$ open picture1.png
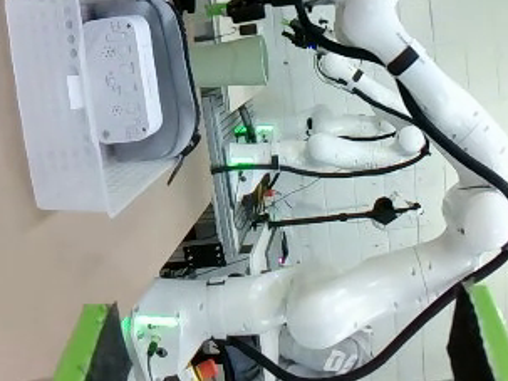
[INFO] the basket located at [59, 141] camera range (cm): 50.8
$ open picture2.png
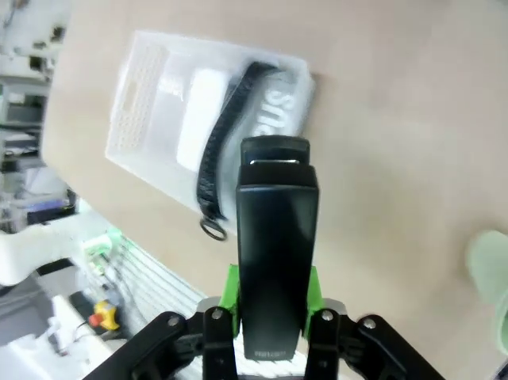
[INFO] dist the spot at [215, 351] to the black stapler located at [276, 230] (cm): 4.6
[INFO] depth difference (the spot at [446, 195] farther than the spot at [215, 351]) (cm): 18.7
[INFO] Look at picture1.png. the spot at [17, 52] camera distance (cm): 49.8
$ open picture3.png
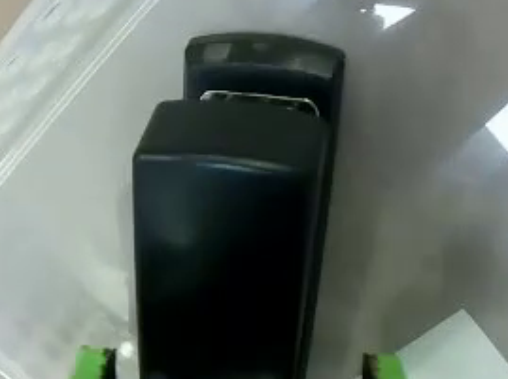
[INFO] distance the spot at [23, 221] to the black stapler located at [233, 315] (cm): 8.2
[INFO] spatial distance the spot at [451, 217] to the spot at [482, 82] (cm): 3.0
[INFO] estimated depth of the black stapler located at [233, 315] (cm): 11.2
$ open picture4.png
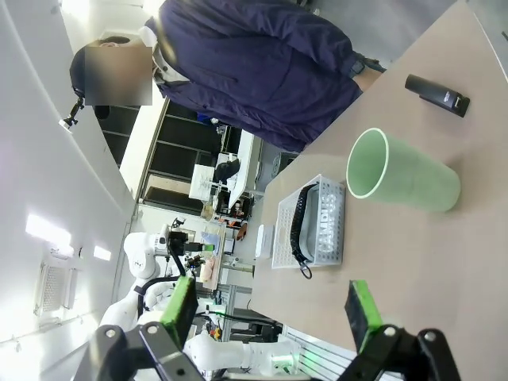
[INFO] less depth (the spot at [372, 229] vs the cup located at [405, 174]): cup located at [405, 174]
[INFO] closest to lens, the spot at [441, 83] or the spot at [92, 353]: spot at [92, 353]
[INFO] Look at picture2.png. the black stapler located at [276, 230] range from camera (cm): 9.9
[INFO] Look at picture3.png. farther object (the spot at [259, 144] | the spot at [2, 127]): spot at [2, 127]
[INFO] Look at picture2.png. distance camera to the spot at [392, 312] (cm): 33.1
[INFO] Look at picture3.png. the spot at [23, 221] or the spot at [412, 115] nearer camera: spot at [412, 115]
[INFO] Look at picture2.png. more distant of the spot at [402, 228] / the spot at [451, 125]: spot at [402, 228]
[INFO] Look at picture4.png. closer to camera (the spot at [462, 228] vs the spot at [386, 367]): spot at [386, 367]
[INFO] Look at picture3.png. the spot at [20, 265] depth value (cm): 17.6
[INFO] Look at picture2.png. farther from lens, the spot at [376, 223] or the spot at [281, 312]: spot at [376, 223]
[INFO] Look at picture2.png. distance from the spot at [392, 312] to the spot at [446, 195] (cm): 16.9
